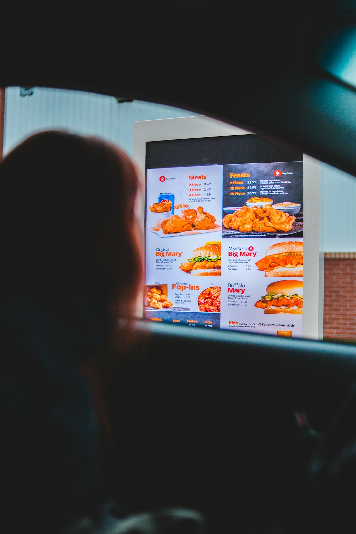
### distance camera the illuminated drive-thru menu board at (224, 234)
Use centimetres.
About 285.5 centimetres.

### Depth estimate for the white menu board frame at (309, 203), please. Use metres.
Looks like 2.717 metres.

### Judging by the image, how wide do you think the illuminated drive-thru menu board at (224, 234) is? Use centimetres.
Just about 69.4 centimetres.

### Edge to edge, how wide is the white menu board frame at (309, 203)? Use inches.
The white menu board frame at (309, 203): about 37.2 inches.

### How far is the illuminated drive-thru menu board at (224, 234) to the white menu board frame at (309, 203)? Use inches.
15.1 inches or so.

